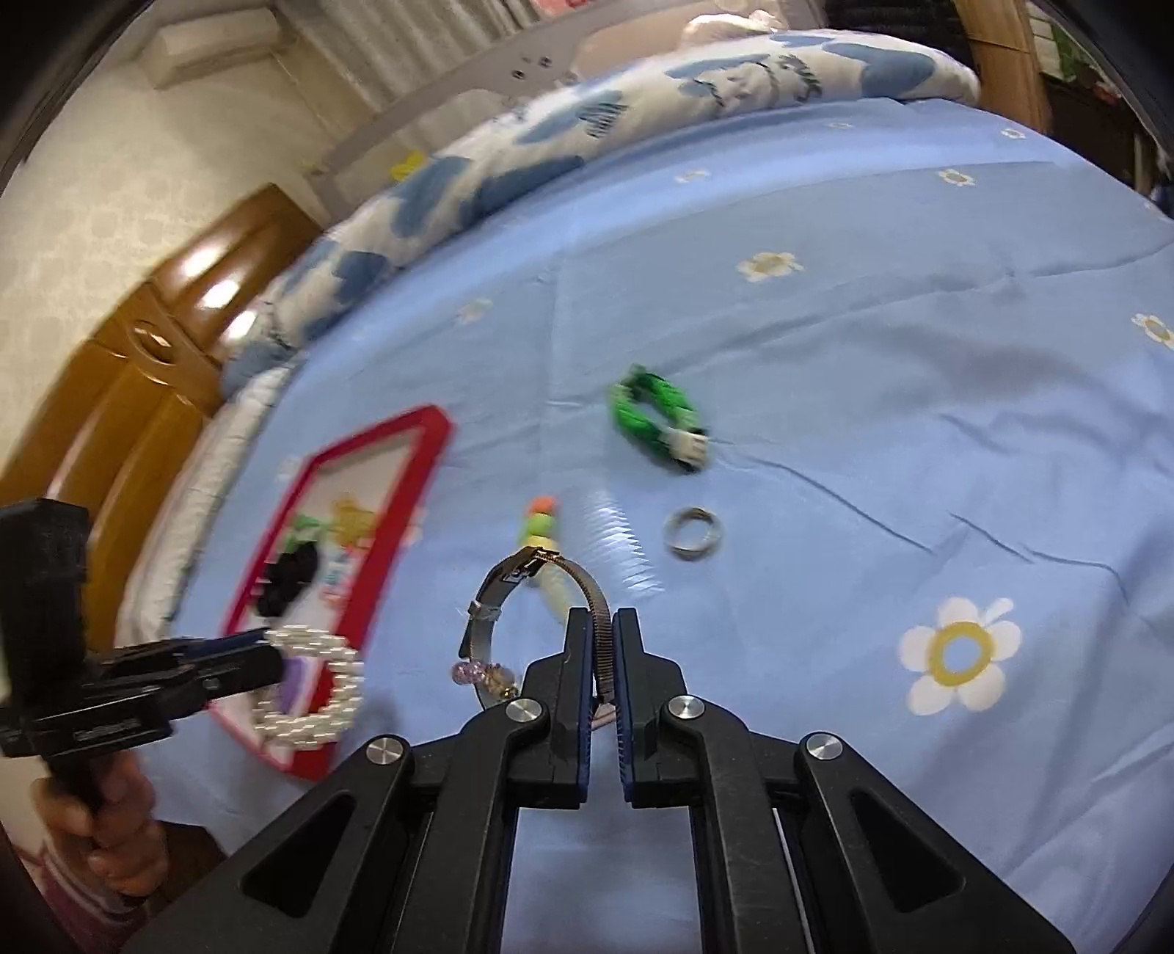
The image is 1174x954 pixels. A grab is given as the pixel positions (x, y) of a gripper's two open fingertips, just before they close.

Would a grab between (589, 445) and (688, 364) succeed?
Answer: Yes

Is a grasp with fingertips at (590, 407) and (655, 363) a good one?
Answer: No

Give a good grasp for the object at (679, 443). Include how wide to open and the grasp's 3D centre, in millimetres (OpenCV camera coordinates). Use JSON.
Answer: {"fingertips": [[608, 449], [696, 378]], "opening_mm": 67, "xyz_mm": [32, -52, 250]}

